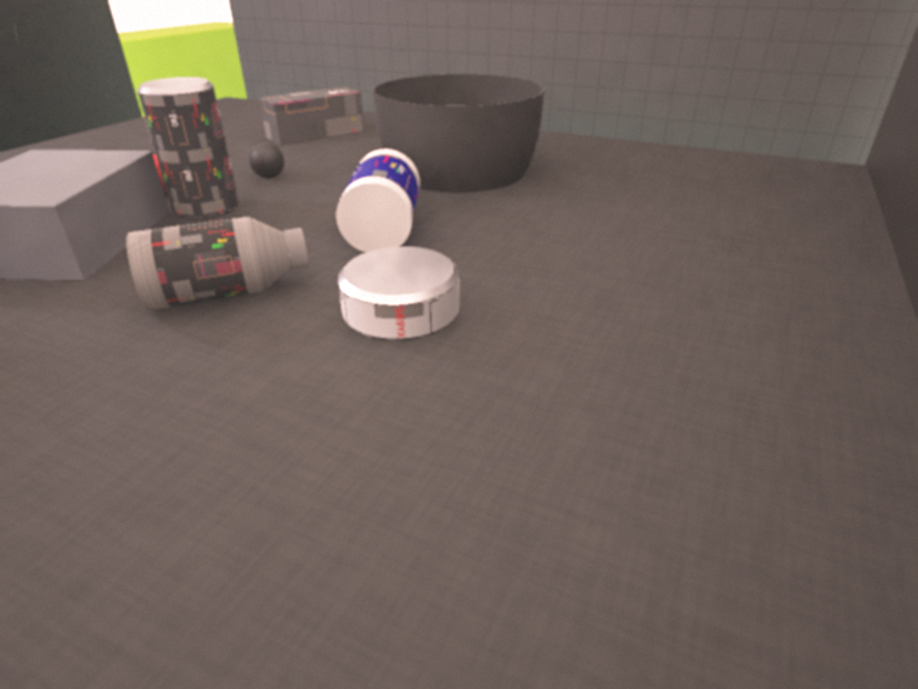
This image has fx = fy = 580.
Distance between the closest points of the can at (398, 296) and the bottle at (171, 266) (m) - 0.040 m
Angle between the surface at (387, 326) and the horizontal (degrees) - 90°
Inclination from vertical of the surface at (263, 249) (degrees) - 25°
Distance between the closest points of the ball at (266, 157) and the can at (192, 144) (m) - 0.058 m
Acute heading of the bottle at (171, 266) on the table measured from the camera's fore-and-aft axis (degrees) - 69°
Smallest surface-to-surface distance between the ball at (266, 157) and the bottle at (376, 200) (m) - 0.139 m
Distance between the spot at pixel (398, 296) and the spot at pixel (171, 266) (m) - 0.163 m
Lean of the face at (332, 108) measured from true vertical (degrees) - 0°
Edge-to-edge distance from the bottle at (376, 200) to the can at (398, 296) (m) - 0.059 m
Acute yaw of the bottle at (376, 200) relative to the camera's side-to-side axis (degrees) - 89°
